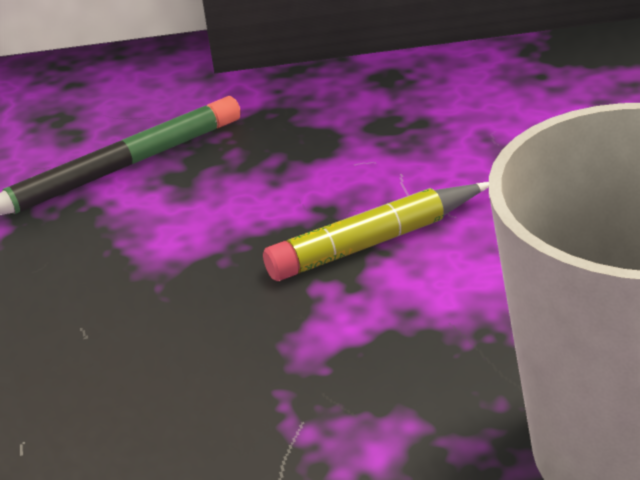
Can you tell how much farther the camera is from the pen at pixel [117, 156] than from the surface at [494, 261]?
65 millimetres.
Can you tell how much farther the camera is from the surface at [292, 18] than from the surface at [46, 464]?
178 millimetres.
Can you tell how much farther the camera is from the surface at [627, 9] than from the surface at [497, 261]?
133 millimetres.
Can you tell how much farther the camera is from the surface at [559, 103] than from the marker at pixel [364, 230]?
76 millimetres.
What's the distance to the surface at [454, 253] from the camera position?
Maybe 408 millimetres.
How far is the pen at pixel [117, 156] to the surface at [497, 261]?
About 159 millimetres.
